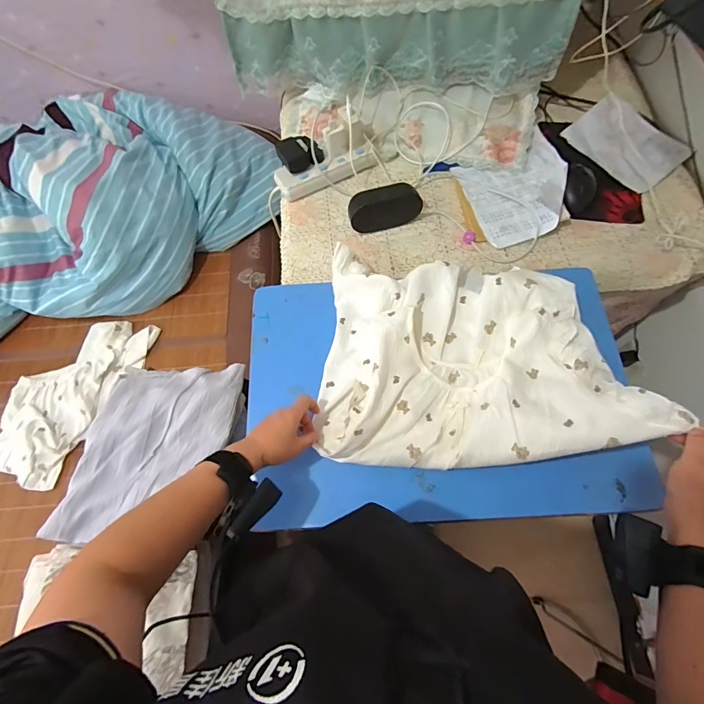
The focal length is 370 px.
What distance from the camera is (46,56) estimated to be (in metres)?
1.05

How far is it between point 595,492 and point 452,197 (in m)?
0.58

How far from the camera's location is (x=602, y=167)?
781 millimetres

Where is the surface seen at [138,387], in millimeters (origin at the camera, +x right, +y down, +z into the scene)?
(-390, 65, 677)

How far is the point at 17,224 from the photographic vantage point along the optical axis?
95.7 cm

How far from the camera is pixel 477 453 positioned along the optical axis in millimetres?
509

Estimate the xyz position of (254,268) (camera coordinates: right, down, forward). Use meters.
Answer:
(-0.293, -0.250, 1.113)

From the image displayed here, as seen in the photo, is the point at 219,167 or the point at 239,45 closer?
the point at 239,45

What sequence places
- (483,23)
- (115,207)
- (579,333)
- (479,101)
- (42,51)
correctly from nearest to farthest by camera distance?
(579,333) < (483,23) < (479,101) < (115,207) < (42,51)

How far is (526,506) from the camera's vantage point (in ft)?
1.77

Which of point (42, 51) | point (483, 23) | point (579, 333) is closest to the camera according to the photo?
point (579, 333)

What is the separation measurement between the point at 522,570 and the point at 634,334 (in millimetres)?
784

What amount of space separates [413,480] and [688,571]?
0.980ft

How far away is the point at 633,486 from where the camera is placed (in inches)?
21.12

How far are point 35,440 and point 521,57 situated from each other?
4.470ft

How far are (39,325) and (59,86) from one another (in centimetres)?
72.8

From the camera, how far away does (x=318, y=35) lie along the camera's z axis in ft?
2.35

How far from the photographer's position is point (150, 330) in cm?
103.8

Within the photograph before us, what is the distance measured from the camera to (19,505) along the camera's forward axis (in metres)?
0.91

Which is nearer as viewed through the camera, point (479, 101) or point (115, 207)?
point (479, 101)

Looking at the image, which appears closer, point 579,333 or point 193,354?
point 579,333

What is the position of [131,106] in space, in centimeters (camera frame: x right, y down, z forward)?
(-63.9, -71.0, 107.4)

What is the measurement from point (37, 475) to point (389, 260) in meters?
0.99
